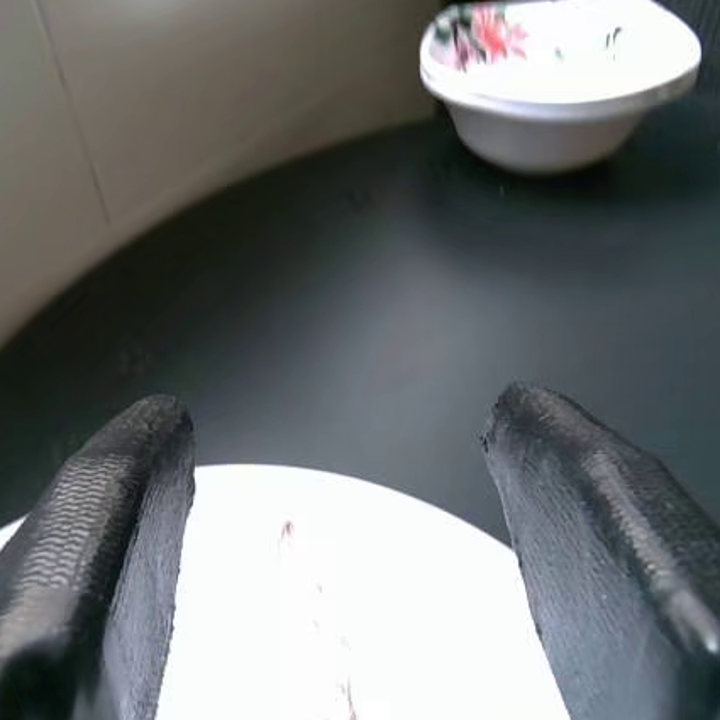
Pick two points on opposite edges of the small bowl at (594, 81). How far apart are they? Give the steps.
Physical span ~ 12.0 cm
Opposite edges: (430, 94), (697, 73)
Span in pixels = sqrt((697 - 430)**2 + (94 - 73)**2) = 268 px
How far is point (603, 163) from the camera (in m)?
0.355
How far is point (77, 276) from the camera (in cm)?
35.5
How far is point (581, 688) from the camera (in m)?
0.074
